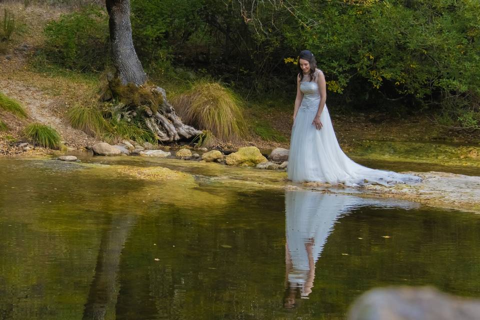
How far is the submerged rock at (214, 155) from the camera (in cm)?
1124.2
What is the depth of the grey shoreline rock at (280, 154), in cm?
1207.0
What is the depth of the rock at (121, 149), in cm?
1183.6
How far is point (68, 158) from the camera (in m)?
10.234
